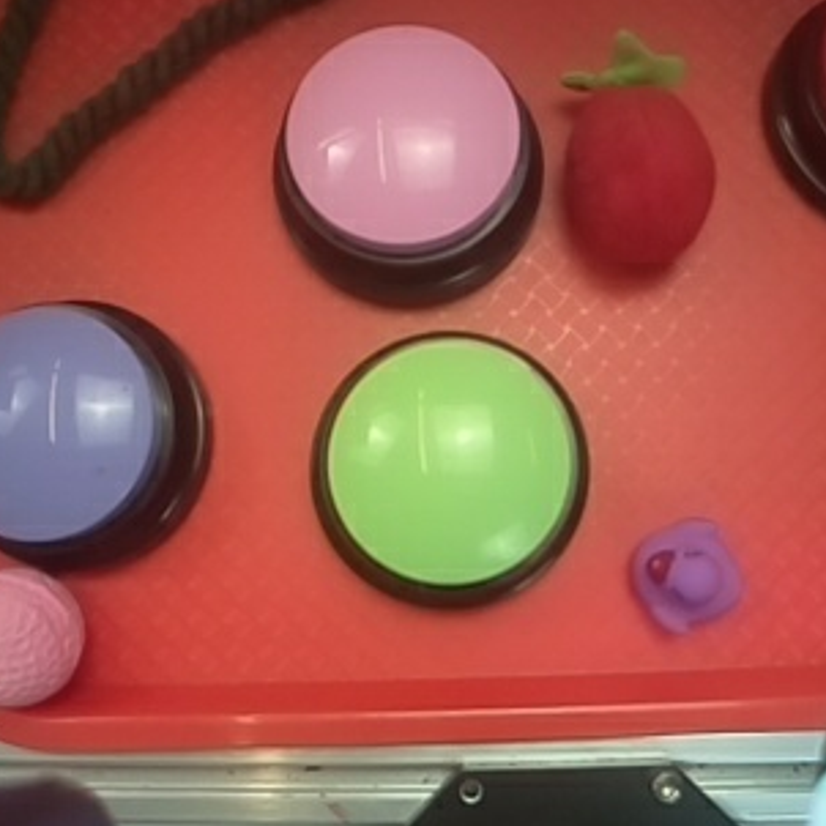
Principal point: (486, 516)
pos of the pink ball relative to cam, x right, y down, z forward, in centimeters (-13.4, 3.4, 25.1)
